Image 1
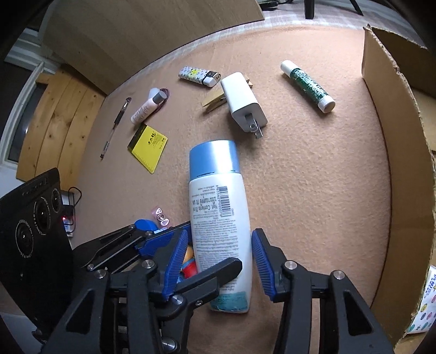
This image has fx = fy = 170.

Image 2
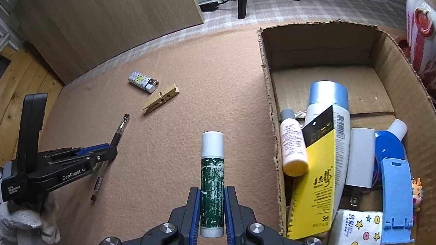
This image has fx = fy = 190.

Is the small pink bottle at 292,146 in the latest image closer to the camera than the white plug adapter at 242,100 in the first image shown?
no

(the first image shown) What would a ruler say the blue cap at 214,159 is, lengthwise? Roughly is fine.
4 cm

